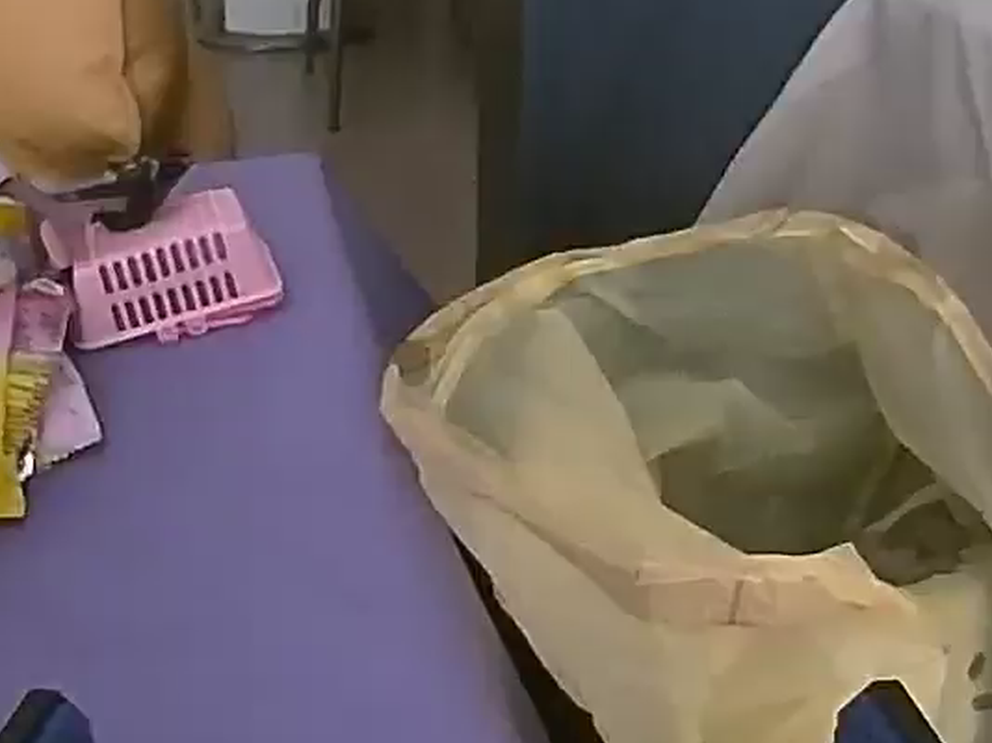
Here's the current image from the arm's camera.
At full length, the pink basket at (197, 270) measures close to 7.5 centimeters.
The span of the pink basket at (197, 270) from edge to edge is 4.6 centimeters.
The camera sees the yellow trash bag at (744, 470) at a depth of 40.6 centimeters.
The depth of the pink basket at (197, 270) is 42.6 centimeters.
